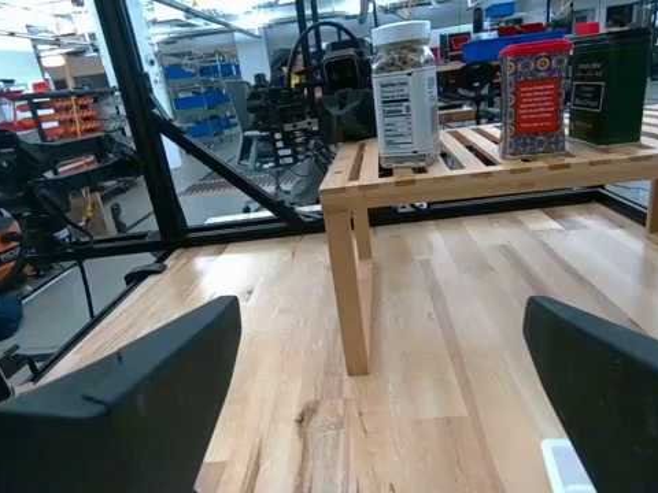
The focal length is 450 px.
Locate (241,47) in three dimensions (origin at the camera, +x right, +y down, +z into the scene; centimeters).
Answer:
(-86.0, -197.8, 444.7)

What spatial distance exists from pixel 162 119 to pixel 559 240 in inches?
24.67

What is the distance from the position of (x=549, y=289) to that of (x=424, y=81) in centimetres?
27.4

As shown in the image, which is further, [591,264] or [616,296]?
[591,264]

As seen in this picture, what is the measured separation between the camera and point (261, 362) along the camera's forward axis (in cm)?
42.9

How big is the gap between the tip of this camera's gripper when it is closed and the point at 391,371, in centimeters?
29.2

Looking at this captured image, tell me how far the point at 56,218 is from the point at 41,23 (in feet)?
14.410

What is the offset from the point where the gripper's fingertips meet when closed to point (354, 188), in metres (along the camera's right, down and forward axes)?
(0.004, -0.061, 0.221)

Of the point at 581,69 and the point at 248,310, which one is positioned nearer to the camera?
the point at 581,69

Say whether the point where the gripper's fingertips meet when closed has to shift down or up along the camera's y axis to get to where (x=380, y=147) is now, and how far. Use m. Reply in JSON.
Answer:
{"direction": "up", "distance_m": 0.100}

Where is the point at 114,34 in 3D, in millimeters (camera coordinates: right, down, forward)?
(-321, -317, 675)

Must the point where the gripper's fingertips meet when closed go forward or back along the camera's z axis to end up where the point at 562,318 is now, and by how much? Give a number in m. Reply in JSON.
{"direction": "back", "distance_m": 0.019}

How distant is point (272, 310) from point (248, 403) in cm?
16.1

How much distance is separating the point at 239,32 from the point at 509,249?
4.503 metres

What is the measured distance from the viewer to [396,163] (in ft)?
1.190

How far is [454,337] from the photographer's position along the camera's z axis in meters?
0.416

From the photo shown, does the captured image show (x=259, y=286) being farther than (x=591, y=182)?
Yes

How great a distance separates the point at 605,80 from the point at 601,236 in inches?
12.70

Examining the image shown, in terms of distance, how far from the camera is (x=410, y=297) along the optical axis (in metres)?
0.501

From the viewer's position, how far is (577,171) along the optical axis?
306 millimetres

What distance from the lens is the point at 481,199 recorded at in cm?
74.5

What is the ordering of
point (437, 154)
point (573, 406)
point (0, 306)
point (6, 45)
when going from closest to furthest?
point (573, 406) → point (437, 154) → point (0, 306) → point (6, 45)

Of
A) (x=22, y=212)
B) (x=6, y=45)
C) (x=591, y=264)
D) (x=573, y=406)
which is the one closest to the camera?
(x=573, y=406)

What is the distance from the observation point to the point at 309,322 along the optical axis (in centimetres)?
48.6

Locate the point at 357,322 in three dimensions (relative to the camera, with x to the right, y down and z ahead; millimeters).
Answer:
(24, 63, 370)

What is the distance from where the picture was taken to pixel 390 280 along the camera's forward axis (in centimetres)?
55.0

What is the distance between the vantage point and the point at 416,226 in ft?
2.358
